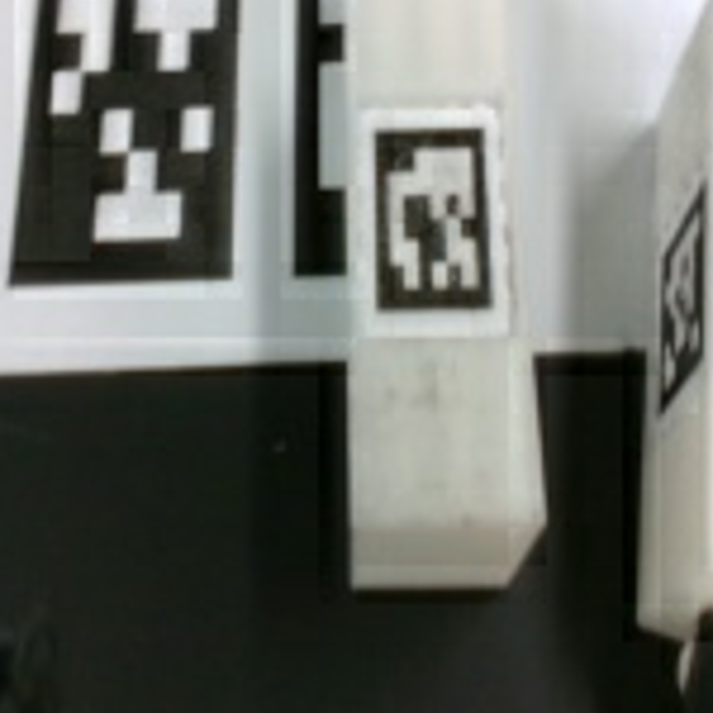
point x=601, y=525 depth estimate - 15.0 cm.
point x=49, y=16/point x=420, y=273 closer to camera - Point x=420, y=273.
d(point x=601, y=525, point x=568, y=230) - 3.6 cm.
